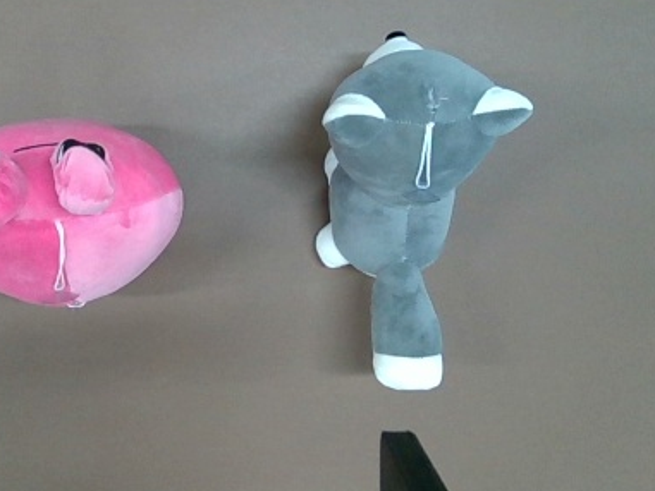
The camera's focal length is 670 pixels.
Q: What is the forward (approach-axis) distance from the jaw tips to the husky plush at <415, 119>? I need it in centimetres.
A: Still 28.8 cm.
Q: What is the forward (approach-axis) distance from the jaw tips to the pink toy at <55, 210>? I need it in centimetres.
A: Still 28.6 cm.
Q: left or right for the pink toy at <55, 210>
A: Left, I think.
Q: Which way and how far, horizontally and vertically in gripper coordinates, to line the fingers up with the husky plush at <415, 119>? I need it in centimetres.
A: The gripper should go 13.7 cm right and 8.3 cm up.
